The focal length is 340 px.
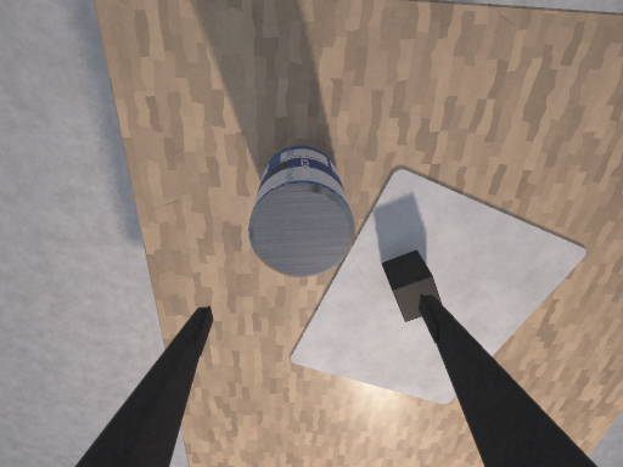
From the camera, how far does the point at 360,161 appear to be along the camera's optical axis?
322 mm

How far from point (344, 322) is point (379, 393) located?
0.146m

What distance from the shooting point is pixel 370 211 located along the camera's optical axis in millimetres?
347

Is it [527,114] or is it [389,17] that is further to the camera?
[527,114]

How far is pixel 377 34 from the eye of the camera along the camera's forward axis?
0.900 ft

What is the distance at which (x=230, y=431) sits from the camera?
1.668ft

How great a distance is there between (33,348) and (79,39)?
138.5cm

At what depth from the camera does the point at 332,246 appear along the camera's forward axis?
0.238 meters

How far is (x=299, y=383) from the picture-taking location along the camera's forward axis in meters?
0.465

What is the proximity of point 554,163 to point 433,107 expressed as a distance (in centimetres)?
13.7

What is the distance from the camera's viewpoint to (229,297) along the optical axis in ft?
1.287

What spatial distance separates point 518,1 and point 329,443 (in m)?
1.266

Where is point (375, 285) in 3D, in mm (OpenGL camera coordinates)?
(73, -59, -387)

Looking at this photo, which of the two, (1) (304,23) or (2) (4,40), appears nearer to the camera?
(1) (304,23)

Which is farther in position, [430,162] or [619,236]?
[619,236]

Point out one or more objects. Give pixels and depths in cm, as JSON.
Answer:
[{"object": "can", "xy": [301, 214], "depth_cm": 22.5}, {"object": "block", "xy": [410, 282], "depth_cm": 32.8}]

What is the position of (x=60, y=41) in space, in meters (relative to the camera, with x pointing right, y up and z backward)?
(-0.751, 0.573, -1.017)

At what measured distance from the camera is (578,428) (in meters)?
0.535
